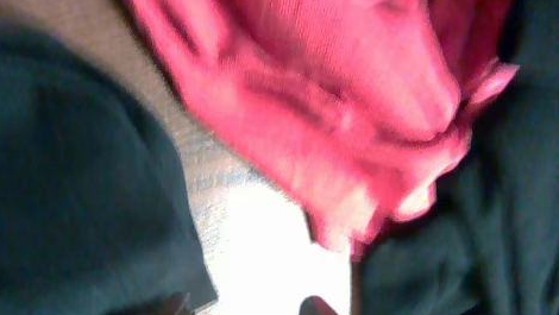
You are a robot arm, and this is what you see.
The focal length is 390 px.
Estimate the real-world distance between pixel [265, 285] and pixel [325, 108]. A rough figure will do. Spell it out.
eighty millimetres
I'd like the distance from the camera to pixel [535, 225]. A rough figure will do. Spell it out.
one hundred sixty millimetres
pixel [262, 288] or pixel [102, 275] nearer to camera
pixel [102, 275]
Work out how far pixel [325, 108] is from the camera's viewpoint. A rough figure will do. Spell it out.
one hundred twenty-four millimetres
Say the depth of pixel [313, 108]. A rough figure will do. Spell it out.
one hundred twenty-six millimetres
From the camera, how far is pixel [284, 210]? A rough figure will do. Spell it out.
one hundred sixty-one millimetres
